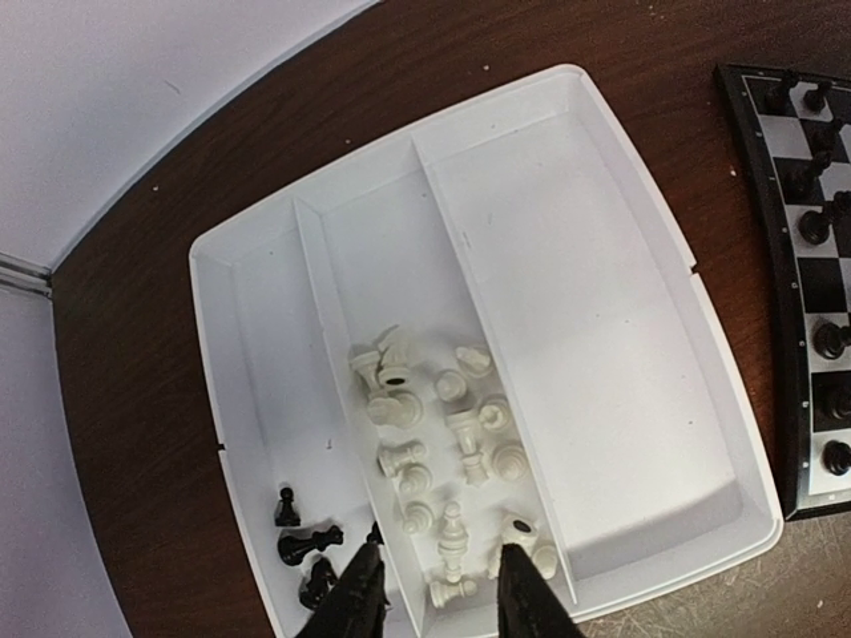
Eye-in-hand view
(1) how far is the hand from the tiny white plastic chessmen @ (459, 439) at the finger tips
A: 0.09 meters B: 0.13 meters
Solution: B: 0.13 meters
(2) Does the ray from the fingers go within 0.05 meters of the white rectangular divided plastic tray @ (638, 332)?
A: Yes B: No
Solution: B: No
